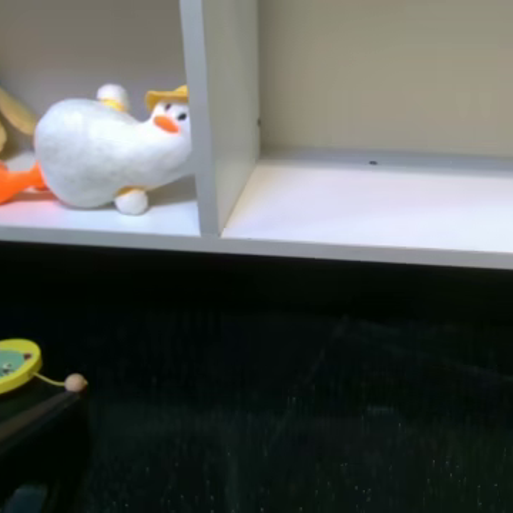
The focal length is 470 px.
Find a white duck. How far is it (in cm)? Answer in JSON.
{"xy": [110, 157], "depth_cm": 31.2}
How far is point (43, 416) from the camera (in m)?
0.084
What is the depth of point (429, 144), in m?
0.467
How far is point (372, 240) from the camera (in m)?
0.313
